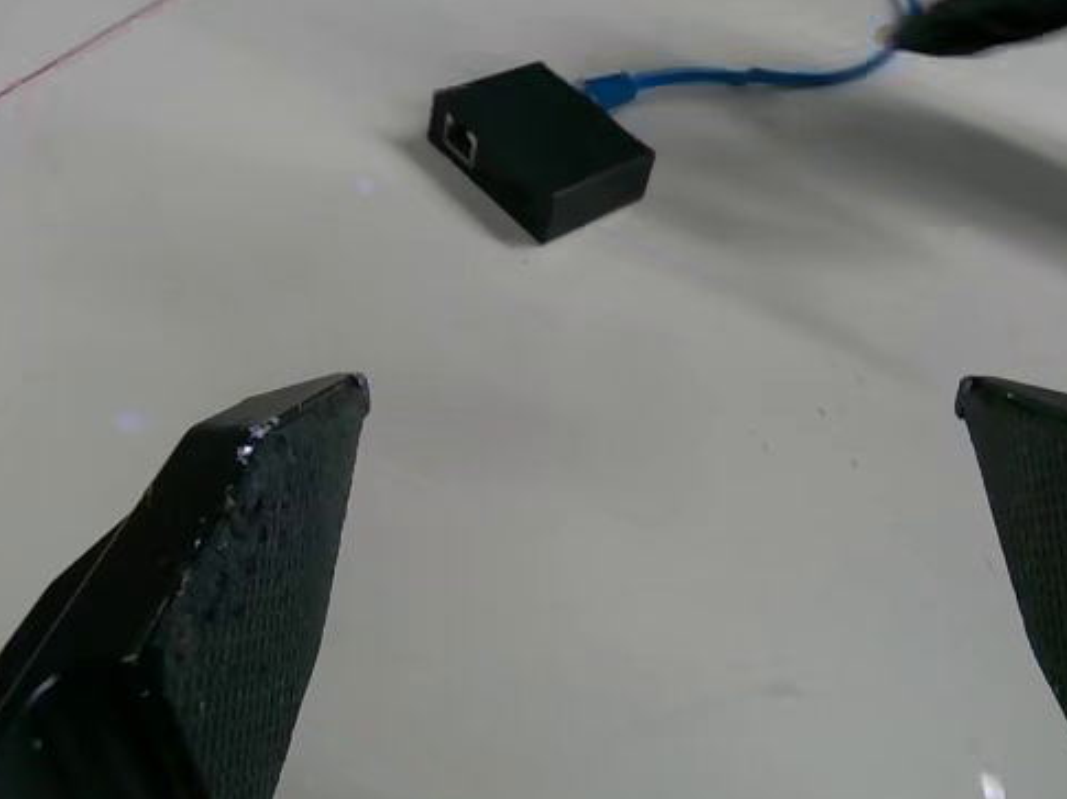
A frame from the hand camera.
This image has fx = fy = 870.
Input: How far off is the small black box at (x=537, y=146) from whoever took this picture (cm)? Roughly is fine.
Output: 25
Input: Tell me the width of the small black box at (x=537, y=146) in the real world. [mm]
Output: 59
